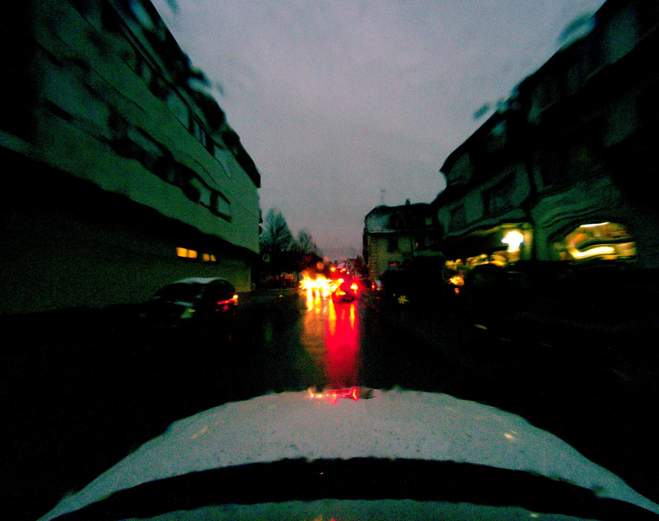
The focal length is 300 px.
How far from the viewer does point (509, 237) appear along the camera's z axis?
1330 centimetres

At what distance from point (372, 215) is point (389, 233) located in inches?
149

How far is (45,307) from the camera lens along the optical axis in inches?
294

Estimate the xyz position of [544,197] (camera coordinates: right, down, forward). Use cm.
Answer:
(887, -255, 1187)

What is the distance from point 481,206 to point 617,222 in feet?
26.9

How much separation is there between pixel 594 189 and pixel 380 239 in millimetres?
24681

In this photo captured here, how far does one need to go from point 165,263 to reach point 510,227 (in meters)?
15.8

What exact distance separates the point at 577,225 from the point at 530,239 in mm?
2394

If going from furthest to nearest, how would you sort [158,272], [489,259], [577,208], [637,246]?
[489,259], [158,272], [577,208], [637,246]

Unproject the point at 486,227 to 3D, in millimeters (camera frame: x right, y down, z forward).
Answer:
(7807, -1584, 14384)

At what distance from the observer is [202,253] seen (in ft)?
54.8

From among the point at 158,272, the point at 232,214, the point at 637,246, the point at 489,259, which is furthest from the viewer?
the point at 232,214

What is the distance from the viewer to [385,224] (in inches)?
1379

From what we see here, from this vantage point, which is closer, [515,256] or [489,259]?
[515,256]

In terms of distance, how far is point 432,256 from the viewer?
106 ft

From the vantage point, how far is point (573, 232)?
1068 centimetres

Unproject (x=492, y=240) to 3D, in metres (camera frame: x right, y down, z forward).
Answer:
(8.88, -1.09, 15.77)

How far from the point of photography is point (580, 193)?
10.1 meters

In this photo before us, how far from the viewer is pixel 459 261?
20.8 meters

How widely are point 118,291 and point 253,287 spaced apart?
19943 mm

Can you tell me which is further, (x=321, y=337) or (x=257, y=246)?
(x=257, y=246)

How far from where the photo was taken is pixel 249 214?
77.7ft

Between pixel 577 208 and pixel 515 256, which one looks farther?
pixel 515 256
